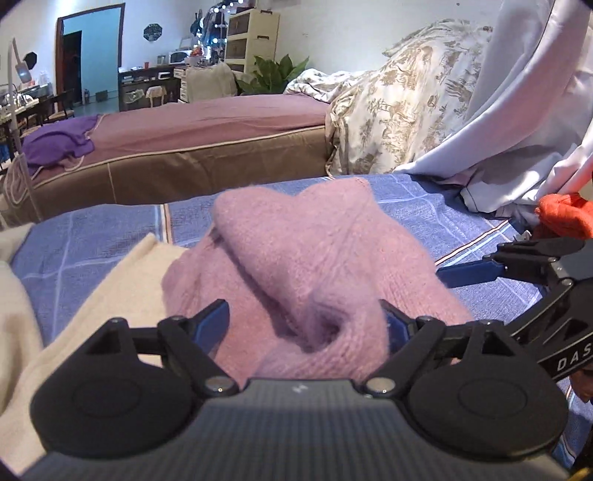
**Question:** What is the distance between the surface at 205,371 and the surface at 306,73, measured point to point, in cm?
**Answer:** 184.2

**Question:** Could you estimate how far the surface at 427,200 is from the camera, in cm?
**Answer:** 51.2

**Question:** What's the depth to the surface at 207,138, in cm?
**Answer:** 79.7

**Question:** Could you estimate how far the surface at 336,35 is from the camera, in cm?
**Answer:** 154.0

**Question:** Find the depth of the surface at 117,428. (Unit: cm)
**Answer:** 3.8

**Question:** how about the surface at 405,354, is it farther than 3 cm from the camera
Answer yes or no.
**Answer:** yes

